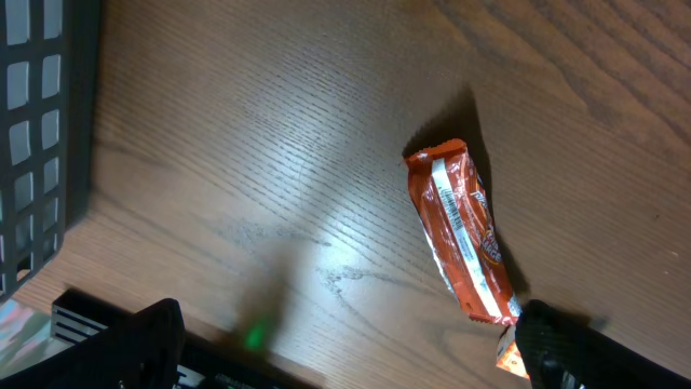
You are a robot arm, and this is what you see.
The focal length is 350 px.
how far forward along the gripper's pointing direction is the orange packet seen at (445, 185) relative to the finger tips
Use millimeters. 143 mm
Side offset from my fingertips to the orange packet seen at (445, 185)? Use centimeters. Right 6.5 cm
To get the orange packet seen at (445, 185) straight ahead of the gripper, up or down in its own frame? Down
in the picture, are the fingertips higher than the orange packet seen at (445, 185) No
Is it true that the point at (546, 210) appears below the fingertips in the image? No
